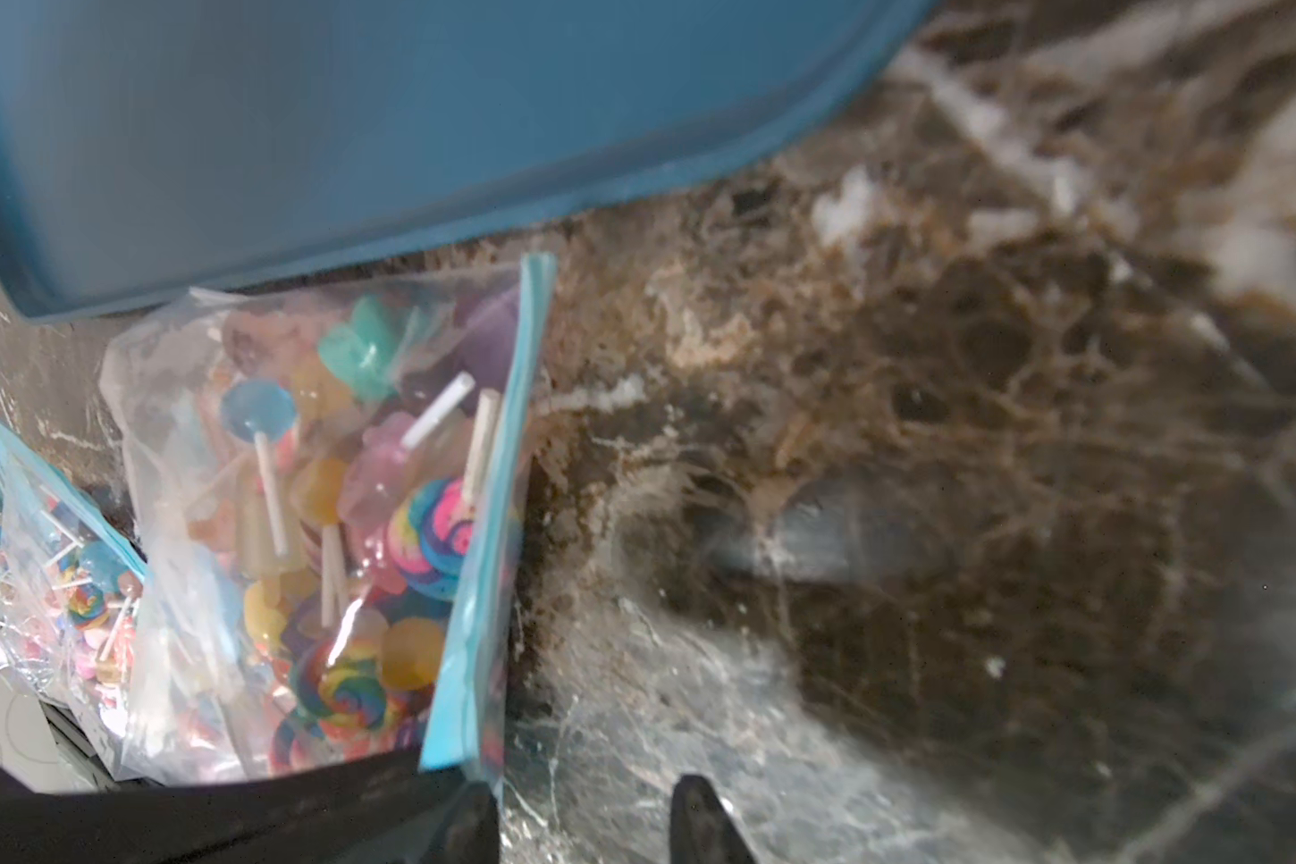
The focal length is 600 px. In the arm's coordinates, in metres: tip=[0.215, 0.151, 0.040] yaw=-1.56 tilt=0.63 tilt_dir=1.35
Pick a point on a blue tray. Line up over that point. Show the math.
Blue tray: at (225, 109)
Going straight down, the gripper lands at: (681, 694)
Error right in the image ≈ -0.127 m
Error up in the image ≈ 0.108 m
Image right, in the arm's axes = (cos(yaw), sin(yaw)) = (cos(-1.56), sin(-1.56)) = (0.011, -1.000)
Image up, in the arm's axes = (-sin(yaw), cos(yaw)) = (1.000, 0.011)
Move = error right × image right + error up × image up = -0.127 × (0.011, -1.000) + 0.108 × (1.000, 0.011) = (0.107, 0.128) m
New position = tip + move = (0.215, 0.151) + (0.107, 0.128) = (0.322, 0.279) m
Distance to move = √(0.107² + 0.128²) = 0.167 m
Lined up before moving (within 0.02 m)? 0.167 ≥ 0.02, so no
